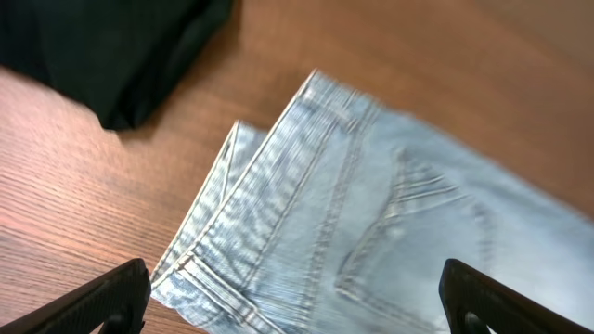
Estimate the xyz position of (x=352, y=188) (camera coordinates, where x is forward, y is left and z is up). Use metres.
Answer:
(0.257, -0.046, -0.018)

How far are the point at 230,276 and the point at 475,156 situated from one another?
26.2 cm

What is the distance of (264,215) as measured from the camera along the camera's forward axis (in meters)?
0.230

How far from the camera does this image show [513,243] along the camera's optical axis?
0.295m

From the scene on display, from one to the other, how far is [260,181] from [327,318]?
11.6cm

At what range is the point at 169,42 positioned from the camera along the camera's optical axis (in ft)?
0.647

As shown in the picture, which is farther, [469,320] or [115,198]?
[115,198]

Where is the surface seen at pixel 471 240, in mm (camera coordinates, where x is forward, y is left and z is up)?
(280, -163, -68)

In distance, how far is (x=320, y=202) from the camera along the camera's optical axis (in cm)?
24.6

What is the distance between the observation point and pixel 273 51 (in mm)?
265

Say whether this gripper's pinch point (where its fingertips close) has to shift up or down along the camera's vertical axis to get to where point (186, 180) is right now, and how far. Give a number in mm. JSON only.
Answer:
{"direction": "up", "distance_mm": 25}

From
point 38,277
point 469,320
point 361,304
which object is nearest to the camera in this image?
point 469,320

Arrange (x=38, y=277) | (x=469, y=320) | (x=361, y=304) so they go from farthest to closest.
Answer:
1. (x=361, y=304)
2. (x=38, y=277)
3. (x=469, y=320)

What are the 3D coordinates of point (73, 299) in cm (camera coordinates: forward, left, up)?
(6.7, 5.0, -2.9)

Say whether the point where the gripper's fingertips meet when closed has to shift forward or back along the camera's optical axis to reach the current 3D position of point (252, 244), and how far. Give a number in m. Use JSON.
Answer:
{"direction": "forward", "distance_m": 0.127}

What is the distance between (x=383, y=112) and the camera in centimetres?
28.4

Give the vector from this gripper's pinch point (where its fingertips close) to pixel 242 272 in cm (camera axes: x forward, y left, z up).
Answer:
(12.1, 3.8, -4.1)

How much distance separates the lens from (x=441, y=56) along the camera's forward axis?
323 millimetres

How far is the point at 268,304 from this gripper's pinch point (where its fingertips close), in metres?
0.139

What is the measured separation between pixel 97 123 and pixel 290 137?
0.461 feet

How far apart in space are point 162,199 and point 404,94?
23.7 cm

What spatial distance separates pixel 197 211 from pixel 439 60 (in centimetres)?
28.7

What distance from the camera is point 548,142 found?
0.342 m

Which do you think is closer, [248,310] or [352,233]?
[248,310]

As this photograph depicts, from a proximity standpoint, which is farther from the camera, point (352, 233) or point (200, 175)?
point (352, 233)

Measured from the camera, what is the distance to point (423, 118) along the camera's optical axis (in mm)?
297

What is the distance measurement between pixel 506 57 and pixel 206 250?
39.2 cm
